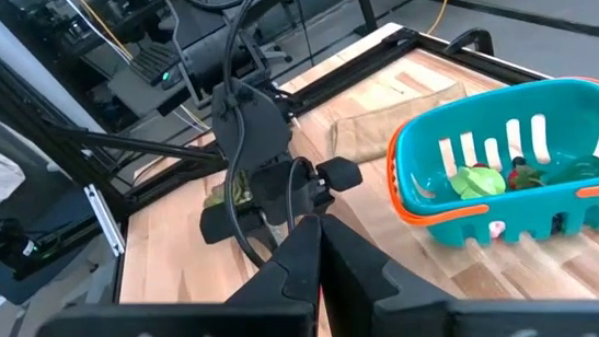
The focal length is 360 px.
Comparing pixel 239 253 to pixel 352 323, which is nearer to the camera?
pixel 352 323

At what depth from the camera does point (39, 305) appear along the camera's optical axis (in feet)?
7.210

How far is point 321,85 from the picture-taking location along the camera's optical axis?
2.639 feet

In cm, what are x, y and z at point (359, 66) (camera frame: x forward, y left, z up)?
(79.4, -13.3, 22.7)

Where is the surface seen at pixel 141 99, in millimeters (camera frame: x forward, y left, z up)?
(1156, 521, 230)

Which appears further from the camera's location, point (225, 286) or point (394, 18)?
point (394, 18)

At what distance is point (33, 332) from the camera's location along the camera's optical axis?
6.699ft

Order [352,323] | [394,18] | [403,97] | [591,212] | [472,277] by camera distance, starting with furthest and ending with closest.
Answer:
[394,18] → [403,97] → [472,277] → [591,212] → [352,323]

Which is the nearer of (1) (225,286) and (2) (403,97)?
(1) (225,286)

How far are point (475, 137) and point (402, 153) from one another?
10.4 centimetres

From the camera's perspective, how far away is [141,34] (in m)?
3.460

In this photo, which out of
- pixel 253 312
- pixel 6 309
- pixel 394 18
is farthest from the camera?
pixel 394 18

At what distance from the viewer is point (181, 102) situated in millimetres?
1106

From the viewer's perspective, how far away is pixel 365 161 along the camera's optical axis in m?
0.584

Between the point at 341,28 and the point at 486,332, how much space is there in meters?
3.561

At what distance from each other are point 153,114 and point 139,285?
627mm

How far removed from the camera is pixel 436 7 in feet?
9.672

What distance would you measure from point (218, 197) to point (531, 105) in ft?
1.407

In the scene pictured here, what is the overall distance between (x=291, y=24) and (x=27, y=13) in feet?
8.043

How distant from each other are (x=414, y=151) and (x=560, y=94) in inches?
6.53

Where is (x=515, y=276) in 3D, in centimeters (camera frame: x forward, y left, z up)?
(36.3, -21.8, -10.9)

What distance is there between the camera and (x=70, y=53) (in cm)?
339.1

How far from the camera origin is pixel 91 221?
0.779 m
